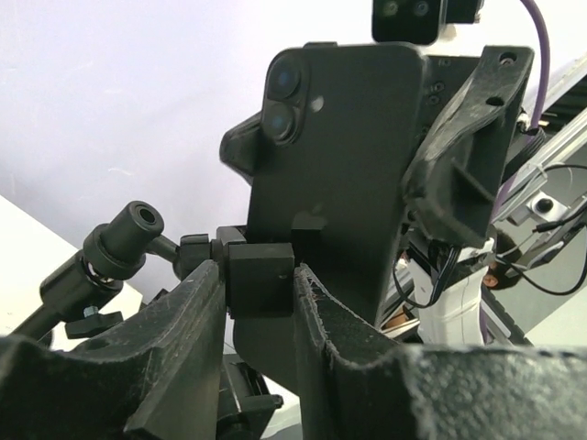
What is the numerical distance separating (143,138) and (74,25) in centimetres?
17.1

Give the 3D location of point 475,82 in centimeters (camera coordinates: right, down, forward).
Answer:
(8.5, -6.4, 19.0)

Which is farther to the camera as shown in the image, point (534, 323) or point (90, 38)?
point (534, 323)

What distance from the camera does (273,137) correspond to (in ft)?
0.553

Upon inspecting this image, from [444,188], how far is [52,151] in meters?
0.583

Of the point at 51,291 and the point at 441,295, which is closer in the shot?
the point at 51,291

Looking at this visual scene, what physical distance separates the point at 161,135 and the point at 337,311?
0.562 metres

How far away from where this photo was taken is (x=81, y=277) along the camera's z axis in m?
0.326

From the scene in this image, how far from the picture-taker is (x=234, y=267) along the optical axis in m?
0.130

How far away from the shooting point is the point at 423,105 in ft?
0.448

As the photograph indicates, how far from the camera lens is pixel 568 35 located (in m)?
0.716

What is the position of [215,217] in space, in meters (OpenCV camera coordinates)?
(-0.129, -0.004, 0.655)

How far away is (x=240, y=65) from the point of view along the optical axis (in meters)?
0.584

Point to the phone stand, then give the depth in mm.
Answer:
[260, 267], 131 mm

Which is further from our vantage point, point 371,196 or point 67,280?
point 67,280

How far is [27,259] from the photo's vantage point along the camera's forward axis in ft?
1.565

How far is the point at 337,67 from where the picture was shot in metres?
0.148

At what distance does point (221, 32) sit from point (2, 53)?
0.295 meters
